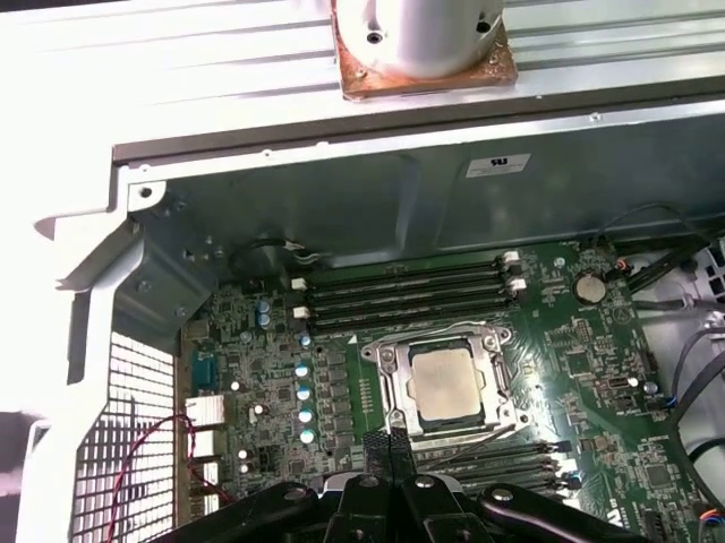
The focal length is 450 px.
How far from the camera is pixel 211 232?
250 millimetres

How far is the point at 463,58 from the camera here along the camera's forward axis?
1.168ft

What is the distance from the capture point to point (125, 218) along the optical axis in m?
0.176

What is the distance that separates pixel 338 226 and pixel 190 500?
0.599 ft

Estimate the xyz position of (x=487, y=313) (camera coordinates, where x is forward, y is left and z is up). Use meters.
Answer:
(0.311, -0.088, -0.026)

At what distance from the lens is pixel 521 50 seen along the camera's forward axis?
38.5 centimetres

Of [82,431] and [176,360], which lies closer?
[82,431]

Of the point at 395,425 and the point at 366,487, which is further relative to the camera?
the point at 395,425

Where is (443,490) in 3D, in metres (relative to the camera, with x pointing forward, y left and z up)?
(0.109, -0.020, -0.052)

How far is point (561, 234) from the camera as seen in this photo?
32.3 cm

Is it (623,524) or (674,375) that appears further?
(674,375)

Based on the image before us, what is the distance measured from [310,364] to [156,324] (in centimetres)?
10.3

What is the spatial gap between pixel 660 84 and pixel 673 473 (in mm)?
232

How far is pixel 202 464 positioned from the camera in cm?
26.8

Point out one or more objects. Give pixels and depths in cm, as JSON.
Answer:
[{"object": "motherboard", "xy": [271, 419], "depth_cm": 29.1}, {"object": "cpu", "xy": [443, 379], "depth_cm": 28.9}]

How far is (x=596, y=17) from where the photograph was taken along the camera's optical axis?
387 mm

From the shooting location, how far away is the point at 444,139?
18.4 centimetres

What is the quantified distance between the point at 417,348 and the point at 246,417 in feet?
0.395
